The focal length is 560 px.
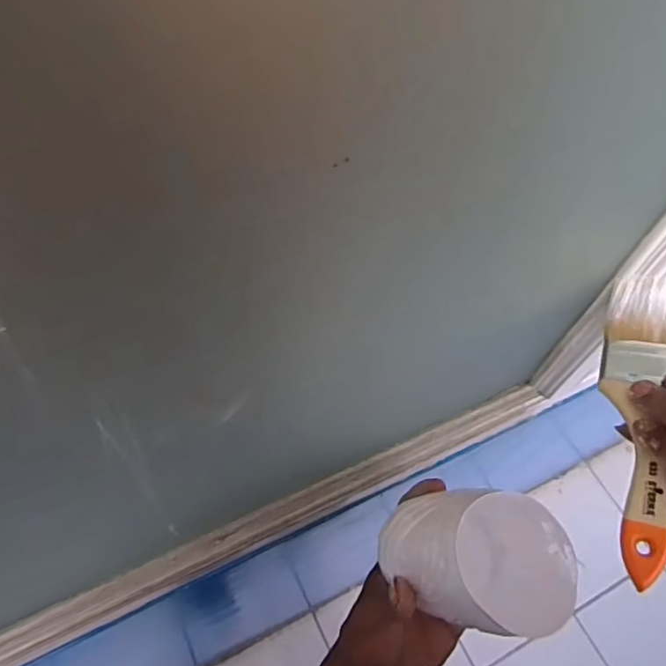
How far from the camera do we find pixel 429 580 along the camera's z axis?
35.8 centimetres

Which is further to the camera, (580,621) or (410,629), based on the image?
(580,621)

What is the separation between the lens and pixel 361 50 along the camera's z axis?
54.9 cm

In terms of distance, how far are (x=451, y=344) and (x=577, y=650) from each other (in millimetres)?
1290

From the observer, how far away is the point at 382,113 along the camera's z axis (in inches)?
22.82

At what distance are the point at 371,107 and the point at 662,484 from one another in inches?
16.73

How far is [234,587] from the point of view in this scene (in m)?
1.43

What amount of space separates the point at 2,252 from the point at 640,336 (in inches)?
18.12

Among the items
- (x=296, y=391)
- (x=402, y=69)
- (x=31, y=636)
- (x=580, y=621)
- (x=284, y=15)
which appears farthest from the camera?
(x=580, y=621)

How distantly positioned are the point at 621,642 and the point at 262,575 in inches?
37.99

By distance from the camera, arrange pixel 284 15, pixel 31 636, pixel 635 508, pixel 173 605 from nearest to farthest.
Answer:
1. pixel 635 508
2. pixel 31 636
3. pixel 284 15
4. pixel 173 605

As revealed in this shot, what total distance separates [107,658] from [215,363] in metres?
1.11

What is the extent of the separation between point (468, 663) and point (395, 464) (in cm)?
123.3

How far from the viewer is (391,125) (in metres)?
0.58

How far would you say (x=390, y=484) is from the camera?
526 millimetres

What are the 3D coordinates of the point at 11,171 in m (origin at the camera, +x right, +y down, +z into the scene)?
(-0.237, -0.119, 0.401)

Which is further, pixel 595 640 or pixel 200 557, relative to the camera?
pixel 595 640

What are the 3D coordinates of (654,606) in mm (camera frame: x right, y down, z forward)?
(868, 742, 1559)

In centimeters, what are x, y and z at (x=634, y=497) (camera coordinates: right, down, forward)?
(18.9, 10.3, 36.0)

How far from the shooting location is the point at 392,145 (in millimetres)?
593

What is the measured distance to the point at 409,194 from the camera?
24.07 inches

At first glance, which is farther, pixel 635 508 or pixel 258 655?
pixel 258 655

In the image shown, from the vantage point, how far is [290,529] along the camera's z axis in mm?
493
